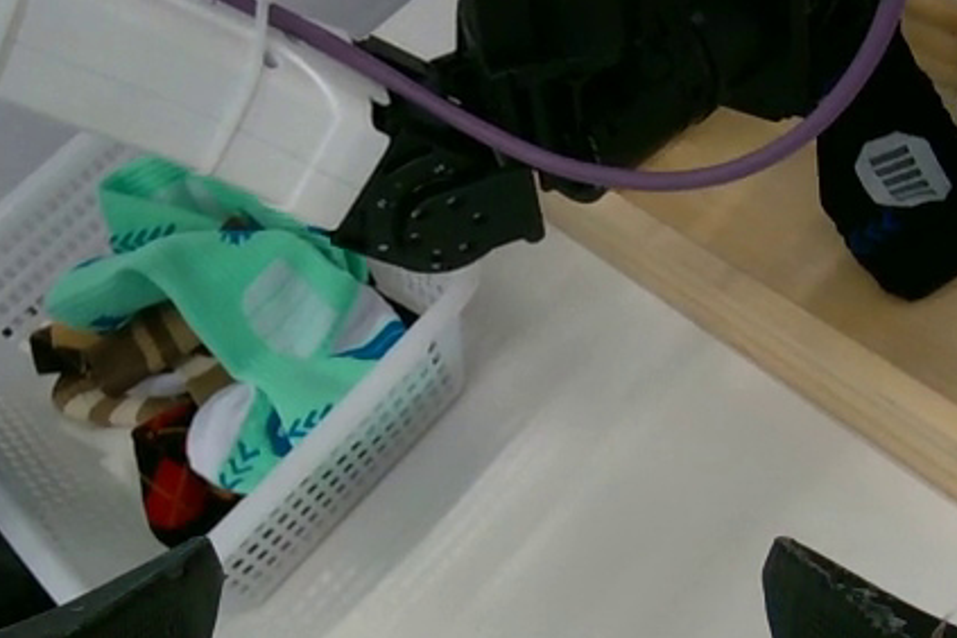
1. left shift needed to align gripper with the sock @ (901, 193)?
No.
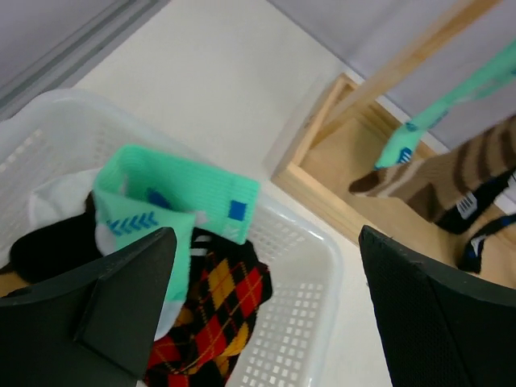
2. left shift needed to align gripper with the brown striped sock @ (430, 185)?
No.
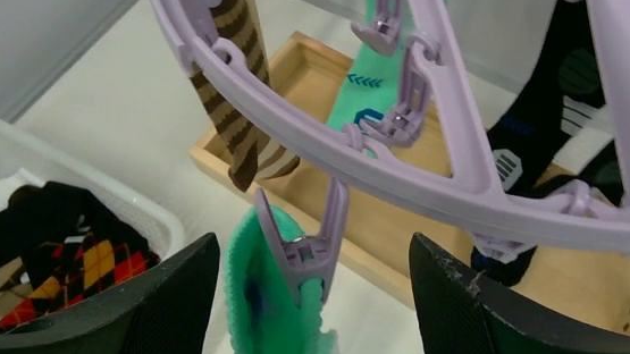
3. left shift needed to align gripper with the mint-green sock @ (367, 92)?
No.
